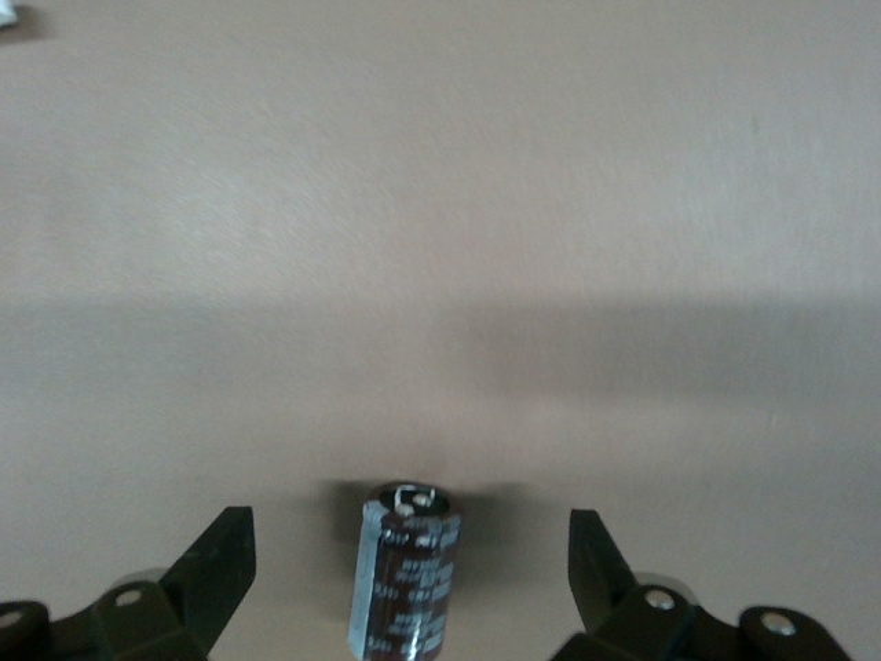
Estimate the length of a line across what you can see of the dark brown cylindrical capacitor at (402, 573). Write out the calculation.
Actual size ~ 2.7 cm
Edge pixels: (356, 568), (450, 579)
Size in pixels = sqrt((450 - 356)**2 + (579 - 568)**2) = 95 px
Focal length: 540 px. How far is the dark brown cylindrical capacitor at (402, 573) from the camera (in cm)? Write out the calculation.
Distance from the camera = focal length * actual size / size in pixels = 540 * 2.7 / 95 = 15.3 cm
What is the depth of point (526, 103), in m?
0.16
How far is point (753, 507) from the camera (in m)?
0.17
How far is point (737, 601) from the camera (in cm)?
17.3
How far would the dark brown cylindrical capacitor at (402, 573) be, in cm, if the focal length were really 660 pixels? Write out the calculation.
Distance from the camera = focal length * actual size / size in pixels = 660 * 2.7 / 95 = 18.8 cm
